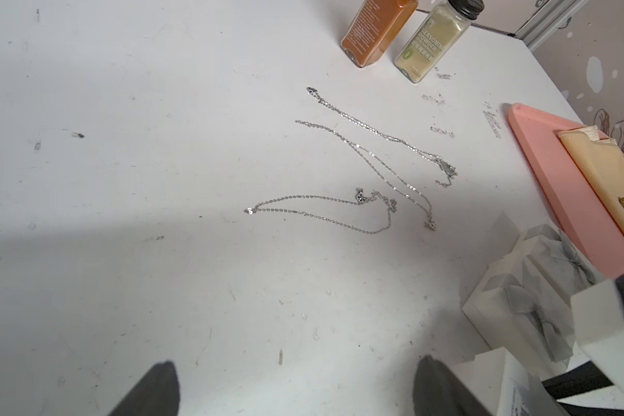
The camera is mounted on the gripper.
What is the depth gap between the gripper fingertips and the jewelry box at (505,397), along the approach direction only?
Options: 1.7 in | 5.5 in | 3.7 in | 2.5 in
2.5 in
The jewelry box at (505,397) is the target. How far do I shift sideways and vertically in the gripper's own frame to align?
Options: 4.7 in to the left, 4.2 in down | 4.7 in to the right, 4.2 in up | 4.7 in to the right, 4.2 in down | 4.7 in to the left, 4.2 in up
4.7 in to the right, 4.2 in down
